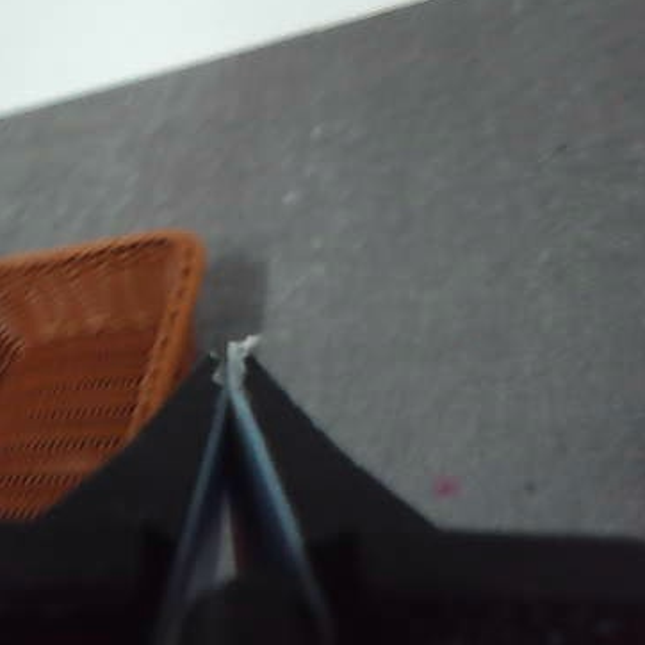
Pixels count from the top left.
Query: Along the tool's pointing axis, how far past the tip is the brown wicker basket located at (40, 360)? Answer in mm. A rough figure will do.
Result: 345 mm
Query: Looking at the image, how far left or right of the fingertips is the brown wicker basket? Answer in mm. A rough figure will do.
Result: Left: 130 mm
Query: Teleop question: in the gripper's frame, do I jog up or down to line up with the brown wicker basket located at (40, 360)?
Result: Down
